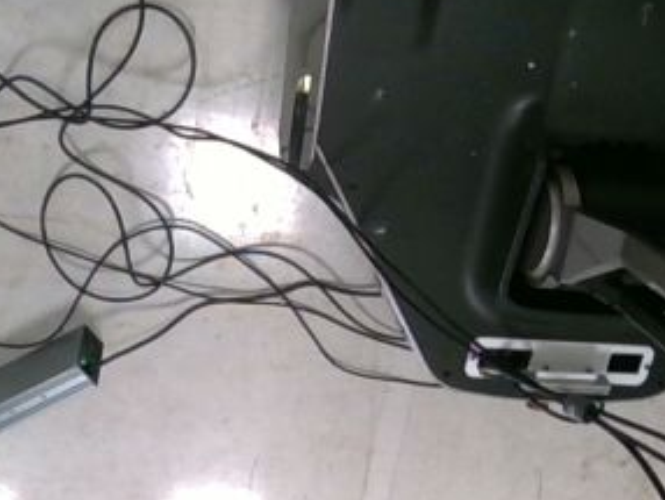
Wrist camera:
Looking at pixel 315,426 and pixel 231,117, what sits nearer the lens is pixel 231,117.
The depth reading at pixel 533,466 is 160 cm.
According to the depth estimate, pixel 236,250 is 129 cm from the camera.
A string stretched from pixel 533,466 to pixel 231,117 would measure 85 cm.
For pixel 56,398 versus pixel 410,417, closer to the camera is pixel 56,398.
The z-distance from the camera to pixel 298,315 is 137 cm.
